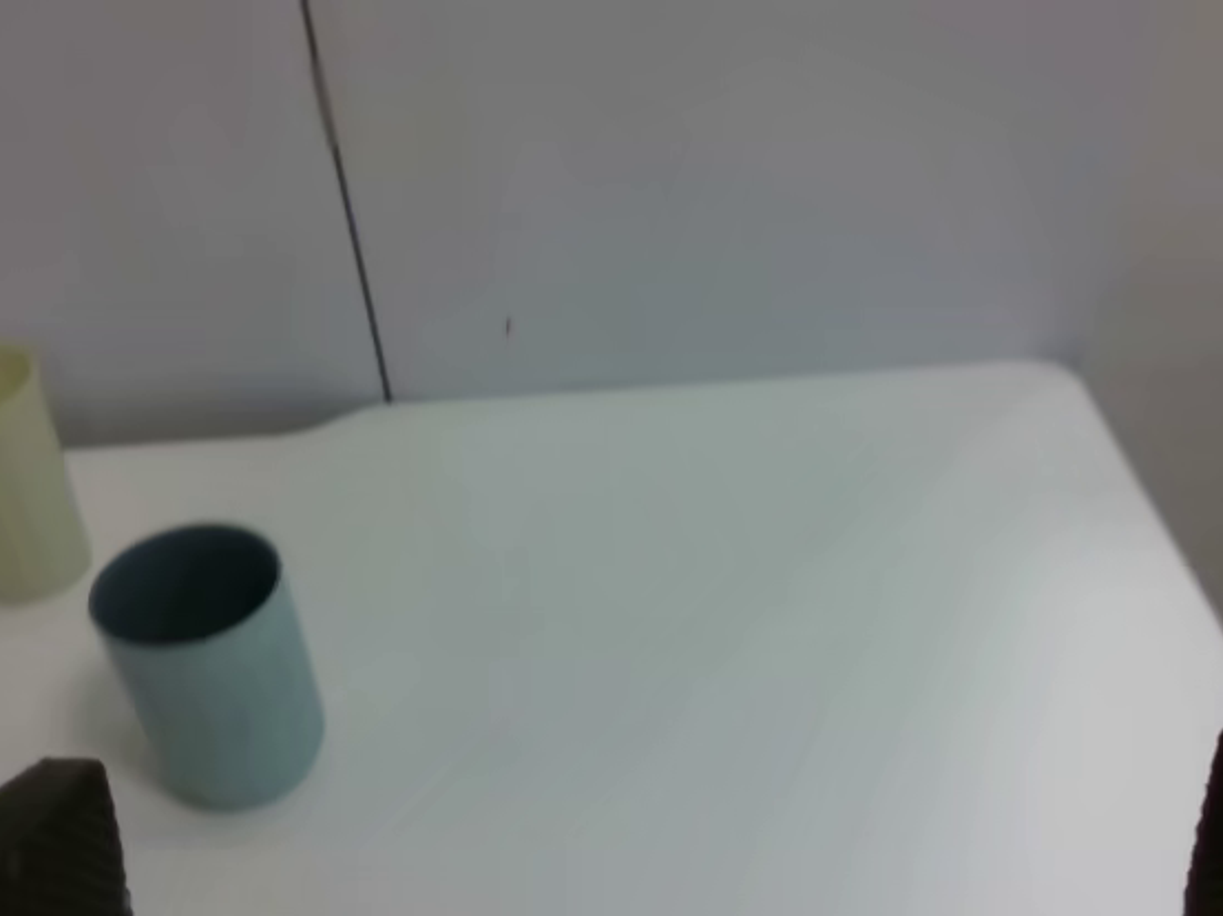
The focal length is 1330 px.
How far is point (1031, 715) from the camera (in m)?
0.55
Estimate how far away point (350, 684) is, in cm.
58.0
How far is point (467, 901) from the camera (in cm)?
49.1
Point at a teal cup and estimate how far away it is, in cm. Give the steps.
Location: (191, 607)
Edges: (161, 533), (279, 797)
Apparent size = √((279 − 161)² + (797 − 533)²) = 289 px
Real size ≈ 11.4 cm
Distance = focal length × real size / apparent size = 1330 × 11.4 / 289 = 52.5 cm
